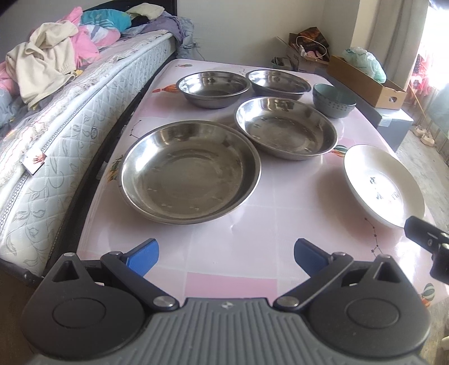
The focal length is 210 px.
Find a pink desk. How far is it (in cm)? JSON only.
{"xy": [275, 222], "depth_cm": 26.3}
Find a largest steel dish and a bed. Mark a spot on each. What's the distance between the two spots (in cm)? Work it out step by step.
Largest steel dish: pixel (189, 171), depth ≈ 31.0 cm
Bed: pixel (64, 112), depth ≈ 43.3 cm
Offset in the image plane ≈ 44.9 cm
Depth offset = 43.3 − 31.0 = 12.3 cm
Straight-line distance = √(offset in the image plane² + depth offset²) = √(44.9² + 12.3²) = 46.6 cm
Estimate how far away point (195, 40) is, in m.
1.570
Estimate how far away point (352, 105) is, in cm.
39.5
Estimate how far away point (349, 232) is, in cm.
25.3
